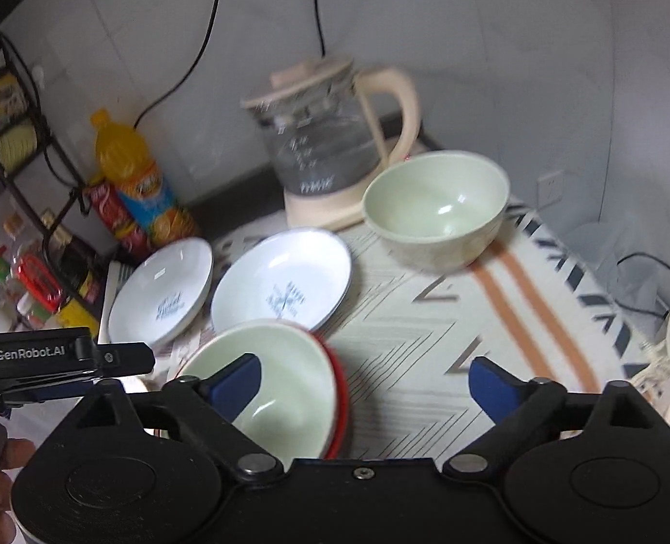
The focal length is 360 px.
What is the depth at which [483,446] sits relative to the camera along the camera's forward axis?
0.194ft

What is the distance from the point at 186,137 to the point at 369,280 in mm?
381

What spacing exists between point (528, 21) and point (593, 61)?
0.221 metres

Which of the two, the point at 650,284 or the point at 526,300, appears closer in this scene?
the point at 526,300

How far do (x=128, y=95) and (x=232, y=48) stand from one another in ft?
0.581

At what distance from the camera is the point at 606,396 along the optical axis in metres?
0.068

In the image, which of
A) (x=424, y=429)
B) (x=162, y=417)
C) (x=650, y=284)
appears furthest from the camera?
(x=650, y=284)

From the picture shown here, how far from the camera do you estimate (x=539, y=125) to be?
63.2 centimetres

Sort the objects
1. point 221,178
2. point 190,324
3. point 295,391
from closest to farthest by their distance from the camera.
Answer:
point 295,391 < point 190,324 < point 221,178

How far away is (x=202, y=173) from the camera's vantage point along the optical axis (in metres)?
0.566

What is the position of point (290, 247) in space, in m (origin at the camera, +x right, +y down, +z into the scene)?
(-0.054, -0.030, 0.438)

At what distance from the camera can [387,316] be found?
1.124 feet

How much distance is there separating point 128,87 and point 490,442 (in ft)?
1.982

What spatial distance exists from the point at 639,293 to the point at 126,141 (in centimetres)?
113.0

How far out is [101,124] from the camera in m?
0.407

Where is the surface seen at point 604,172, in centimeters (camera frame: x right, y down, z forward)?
(73.1, -27.7, 75.6)

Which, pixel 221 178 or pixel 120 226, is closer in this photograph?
pixel 120 226

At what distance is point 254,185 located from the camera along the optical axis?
580 millimetres

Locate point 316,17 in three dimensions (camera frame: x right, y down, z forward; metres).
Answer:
(-0.034, -0.370, 0.430)

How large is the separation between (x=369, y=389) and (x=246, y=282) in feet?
0.687

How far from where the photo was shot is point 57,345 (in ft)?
0.378

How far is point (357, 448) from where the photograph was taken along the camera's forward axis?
0.266 meters

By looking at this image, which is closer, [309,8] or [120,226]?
[309,8]
